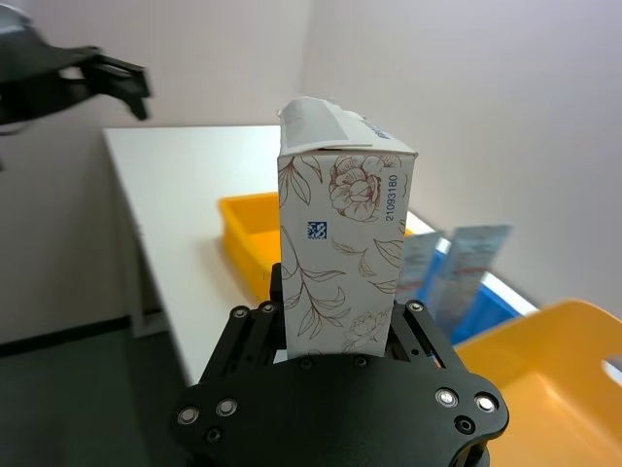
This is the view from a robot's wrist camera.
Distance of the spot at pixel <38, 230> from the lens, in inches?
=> 35.2 in
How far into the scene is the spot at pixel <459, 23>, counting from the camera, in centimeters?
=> 61.0 cm
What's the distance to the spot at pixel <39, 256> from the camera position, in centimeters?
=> 92.9 cm
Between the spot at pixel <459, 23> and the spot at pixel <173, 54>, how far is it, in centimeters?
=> 60.9 cm
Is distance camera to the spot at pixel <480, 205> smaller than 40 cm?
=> No
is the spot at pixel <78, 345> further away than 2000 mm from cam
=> No
